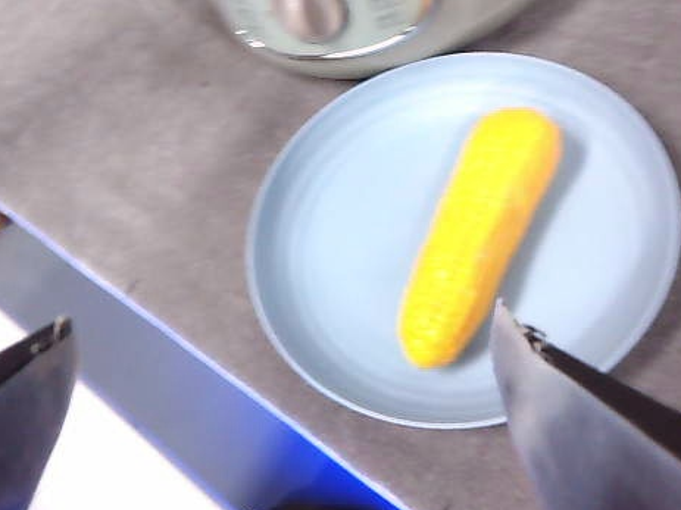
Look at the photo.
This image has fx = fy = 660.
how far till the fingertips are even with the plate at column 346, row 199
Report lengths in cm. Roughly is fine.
Looks like 23 cm.
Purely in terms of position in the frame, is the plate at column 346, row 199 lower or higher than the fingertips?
In the frame, the plate at column 346, row 199 appears higher than the fingertips.
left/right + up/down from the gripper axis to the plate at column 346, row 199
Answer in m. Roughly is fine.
Shift 0.03 m right and 0.05 m down.
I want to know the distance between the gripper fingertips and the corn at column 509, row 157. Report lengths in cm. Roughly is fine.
The gap is 20 cm.
